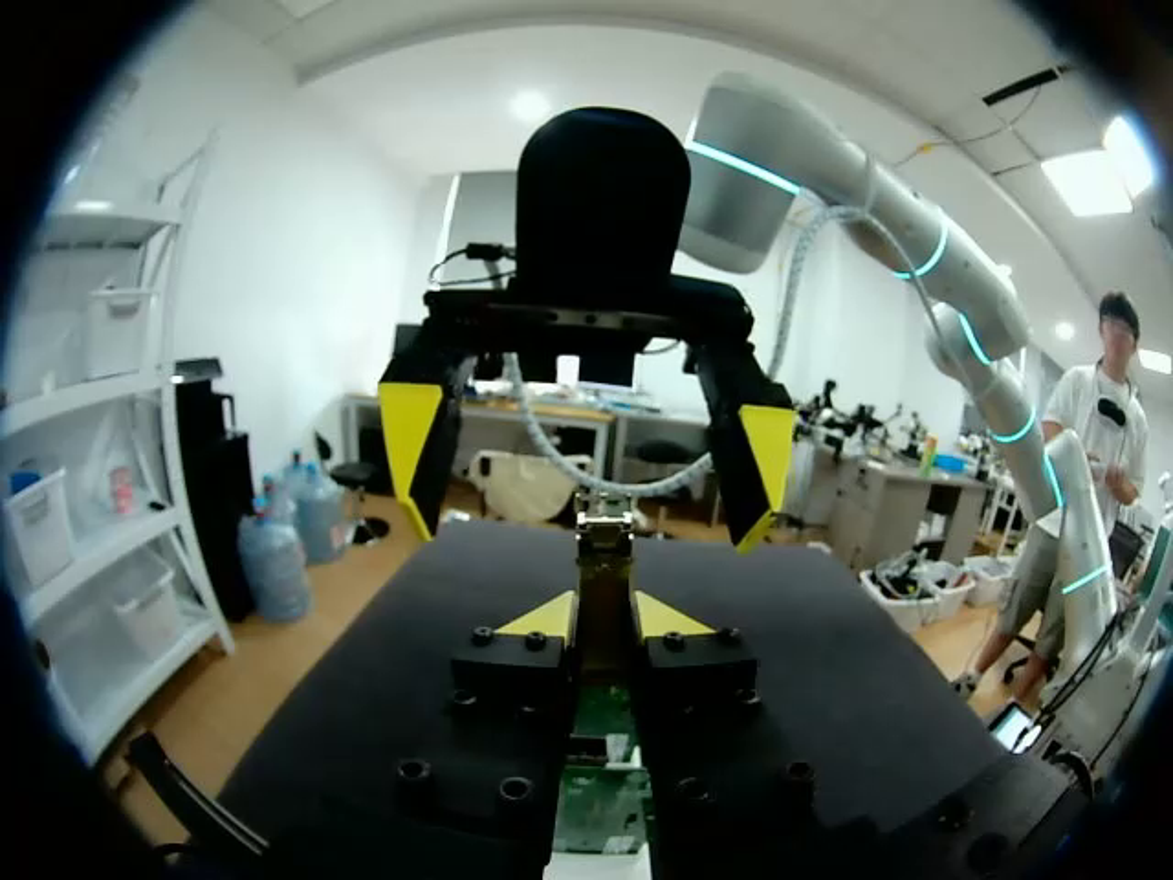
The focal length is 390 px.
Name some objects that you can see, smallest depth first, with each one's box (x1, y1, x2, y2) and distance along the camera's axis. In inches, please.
- gray desk: [830, 460, 988, 570], 59.4 in
- black office chair: [315, 433, 390, 546], 66.0 in
- gray desk: [341, 394, 616, 478], 86.6 in
- black office chair: [634, 438, 700, 539], 93.9 in

